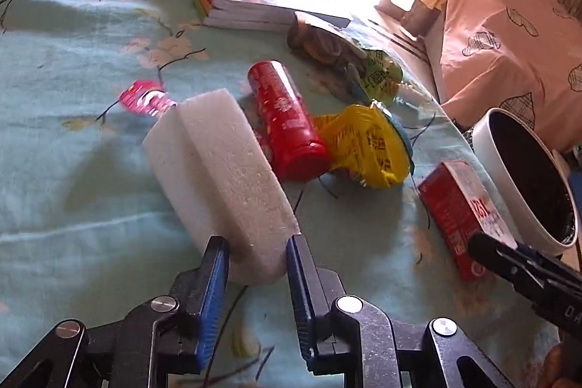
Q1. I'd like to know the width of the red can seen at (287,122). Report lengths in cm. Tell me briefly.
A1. Something like 2.9 cm.

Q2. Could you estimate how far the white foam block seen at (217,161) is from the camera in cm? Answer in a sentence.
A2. I'd estimate 12.9 cm.

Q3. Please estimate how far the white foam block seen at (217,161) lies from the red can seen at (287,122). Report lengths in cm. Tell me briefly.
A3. About 7.2 cm apart.

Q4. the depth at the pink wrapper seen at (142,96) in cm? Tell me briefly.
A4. Depth: 17.7 cm.

